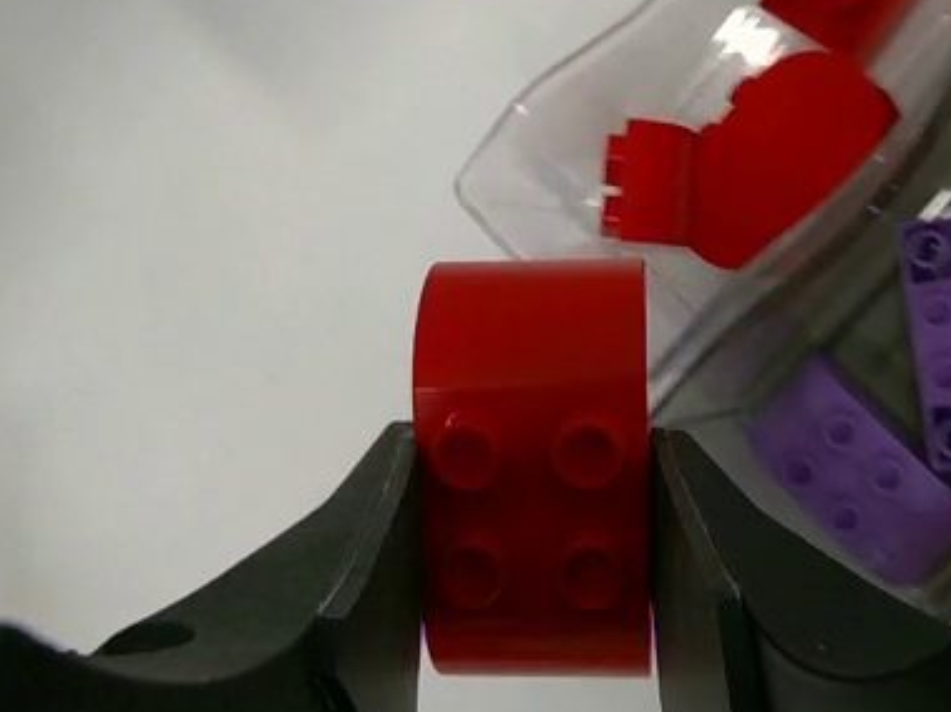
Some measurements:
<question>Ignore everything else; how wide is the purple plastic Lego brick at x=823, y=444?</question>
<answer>The estimated width of the purple plastic Lego brick at x=823, y=444 is 1.2 inches.</answer>
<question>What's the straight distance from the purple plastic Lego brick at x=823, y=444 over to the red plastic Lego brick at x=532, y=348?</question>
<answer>The distance separating the purple plastic Lego brick at x=823, y=444 and the red plastic Lego brick at x=532, y=348 is roughly 6.0 inches.</answer>
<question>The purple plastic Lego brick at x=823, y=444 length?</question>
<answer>The true length of the purple plastic Lego brick at x=823, y=444, not its pixel size, is 2.3 inches.</answer>
